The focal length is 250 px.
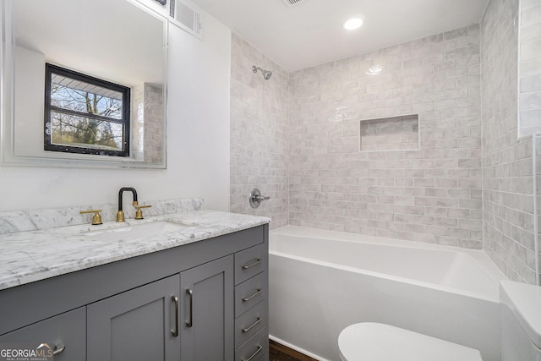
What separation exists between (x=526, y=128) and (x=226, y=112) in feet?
6.69

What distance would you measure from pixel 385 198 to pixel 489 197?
809 millimetres

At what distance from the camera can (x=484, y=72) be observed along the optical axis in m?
2.02

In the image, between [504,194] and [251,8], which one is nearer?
[504,194]

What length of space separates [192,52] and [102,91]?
31.3 inches

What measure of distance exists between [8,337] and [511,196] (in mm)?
2255

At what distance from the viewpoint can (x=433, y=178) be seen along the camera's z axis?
7.60 feet

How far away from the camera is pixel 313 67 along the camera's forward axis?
9.79 feet

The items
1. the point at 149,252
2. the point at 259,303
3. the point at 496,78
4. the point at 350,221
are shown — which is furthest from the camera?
the point at 350,221

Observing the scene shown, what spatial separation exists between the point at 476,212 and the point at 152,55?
2859 millimetres

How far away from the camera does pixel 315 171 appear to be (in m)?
2.96

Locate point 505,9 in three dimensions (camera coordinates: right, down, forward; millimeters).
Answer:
(1470, -1070, 1538)

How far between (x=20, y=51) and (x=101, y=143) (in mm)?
494

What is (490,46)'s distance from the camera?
1.85 m

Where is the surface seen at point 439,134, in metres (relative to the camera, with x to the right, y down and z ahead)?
(1.57, -0.43, 2.29)

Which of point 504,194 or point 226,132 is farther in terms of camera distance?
point 226,132

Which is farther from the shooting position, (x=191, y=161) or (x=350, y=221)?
(x=350, y=221)

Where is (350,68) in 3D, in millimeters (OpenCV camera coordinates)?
(884, -1234, 2715)

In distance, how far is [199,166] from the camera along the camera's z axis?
1.97m

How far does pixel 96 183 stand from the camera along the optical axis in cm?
136

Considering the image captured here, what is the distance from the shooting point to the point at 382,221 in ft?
8.37

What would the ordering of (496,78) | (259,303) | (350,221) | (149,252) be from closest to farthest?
(149,252) → (259,303) → (496,78) → (350,221)

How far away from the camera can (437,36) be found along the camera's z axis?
229 cm
